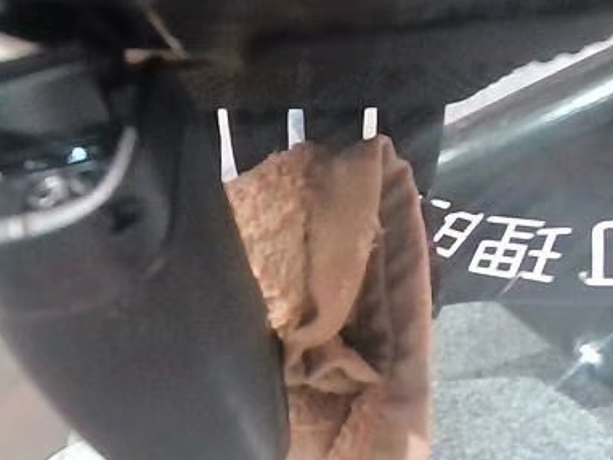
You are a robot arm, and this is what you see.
(1) Estimate how far the surface at 212,276 lies from the surface at 262,439 in the physical scene. Use inches. Just the number.
Solution: 1.3
(2) In this photo, does the surface at 241,431 lie less than 4 in from the point the shot was taken from? Answer yes or no.
Solution: yes
(3) what is distance of the surface at 297,101 to the camera
Use inches. Just the number.
Solution: 2.6
(4) Say the depth of the surface at 262,439. Use inches. Just the number.
Solution: 3.1
(5) Could you estimate how far the surface at 527,427 is from the camera, in inches? Just the number.
Solution: 16.9
(6) How far would I have to move to get from the surface at 297,101 to the surface at 223,454 in a straight line, in inches? Just the number.
Solution: 2.2
